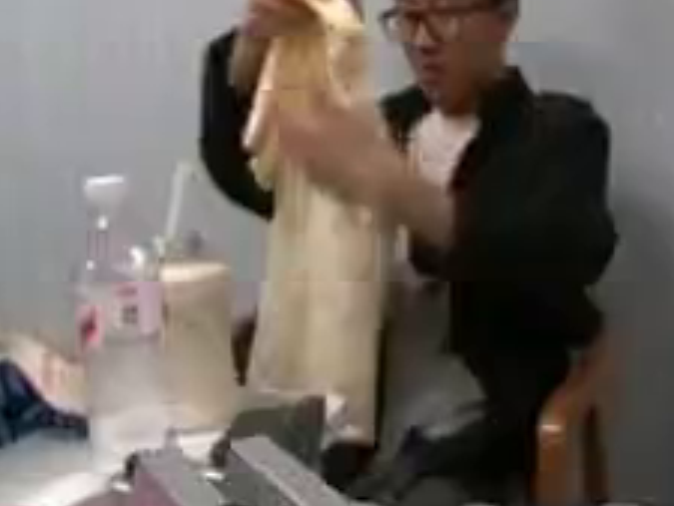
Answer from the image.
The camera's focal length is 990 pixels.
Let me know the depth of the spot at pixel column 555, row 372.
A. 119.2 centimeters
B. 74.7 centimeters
A.
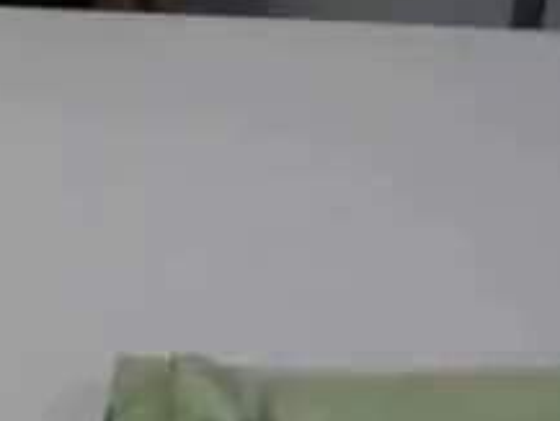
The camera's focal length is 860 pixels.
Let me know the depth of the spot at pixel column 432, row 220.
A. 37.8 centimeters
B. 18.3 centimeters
A.
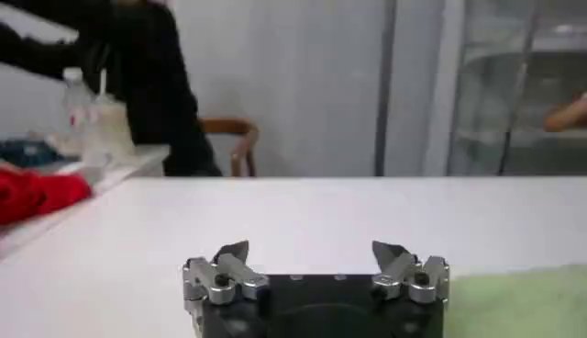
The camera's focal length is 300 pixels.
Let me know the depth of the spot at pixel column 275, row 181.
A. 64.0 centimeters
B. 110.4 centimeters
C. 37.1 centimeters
A.
